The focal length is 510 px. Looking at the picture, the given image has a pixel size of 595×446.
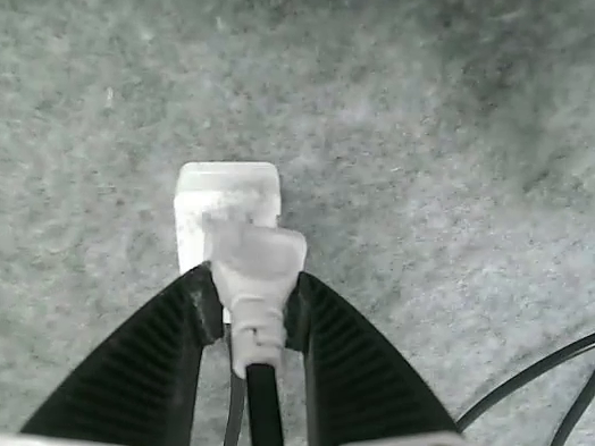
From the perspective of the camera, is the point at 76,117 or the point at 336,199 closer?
the point at 76,117

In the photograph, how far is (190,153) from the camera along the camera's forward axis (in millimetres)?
156

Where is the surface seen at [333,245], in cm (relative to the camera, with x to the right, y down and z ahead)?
(1.2, 0.8, 17.8)

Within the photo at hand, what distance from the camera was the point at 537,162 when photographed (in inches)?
6.74

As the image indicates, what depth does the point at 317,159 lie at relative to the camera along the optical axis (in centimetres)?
16.2

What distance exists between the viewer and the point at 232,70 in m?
0.146

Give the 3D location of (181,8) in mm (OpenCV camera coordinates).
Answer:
(-32, -58, 137)

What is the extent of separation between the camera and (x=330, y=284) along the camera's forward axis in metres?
0.185

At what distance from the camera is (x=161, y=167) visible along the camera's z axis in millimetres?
157

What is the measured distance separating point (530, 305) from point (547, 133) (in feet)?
0.230

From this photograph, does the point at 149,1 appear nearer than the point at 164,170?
Yes

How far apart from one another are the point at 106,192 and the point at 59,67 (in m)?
0.039

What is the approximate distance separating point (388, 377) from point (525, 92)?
10.8 cm

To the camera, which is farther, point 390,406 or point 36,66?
point 36,66

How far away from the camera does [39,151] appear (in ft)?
0.494

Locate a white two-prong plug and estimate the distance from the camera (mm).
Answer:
[252,264], 120 mm

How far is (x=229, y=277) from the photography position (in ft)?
0.386

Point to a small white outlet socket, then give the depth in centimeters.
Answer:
(226, 203), 13.9 centimeters
